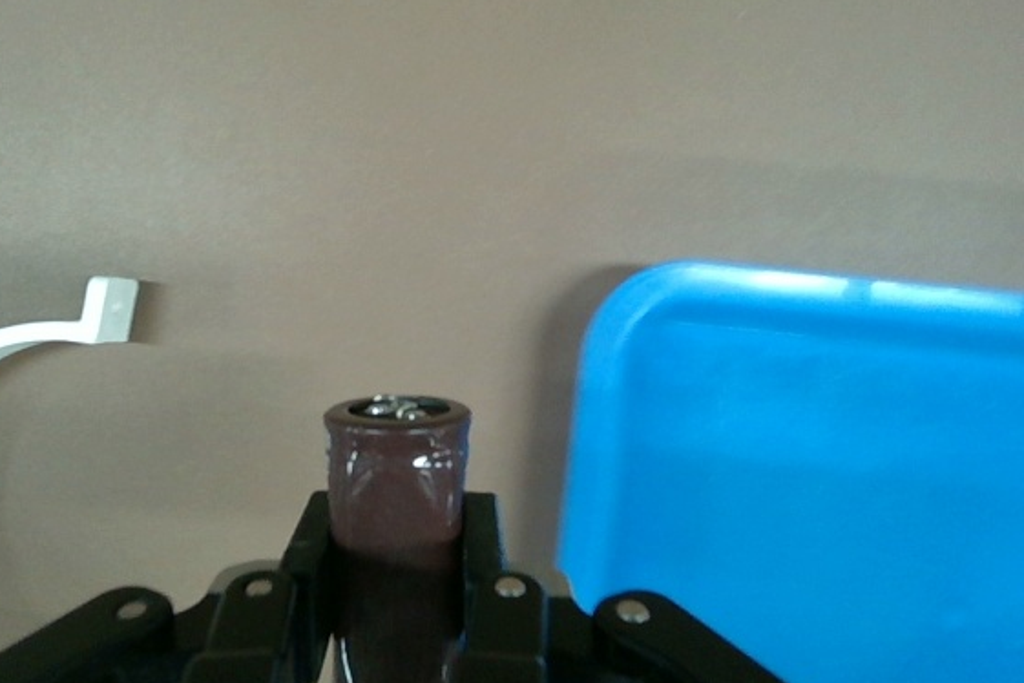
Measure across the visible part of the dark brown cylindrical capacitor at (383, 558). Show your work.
Real size ≈ 2.2 cm
Edges: (342, 558), (457, 558)
Size in pixels = 457 - 342 = 115 px
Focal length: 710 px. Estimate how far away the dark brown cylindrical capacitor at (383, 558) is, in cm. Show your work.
Depth = focal length · real size / size in pixels = 710 · 2.2 / 115 = 13.6 cm
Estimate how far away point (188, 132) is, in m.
0.281
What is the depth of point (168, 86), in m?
0.280
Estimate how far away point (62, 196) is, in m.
0.283
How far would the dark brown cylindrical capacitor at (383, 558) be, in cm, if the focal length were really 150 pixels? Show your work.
Depth = focal length · real size / size in pixels = 150 · 2.2 / 115 = 2.9 cm
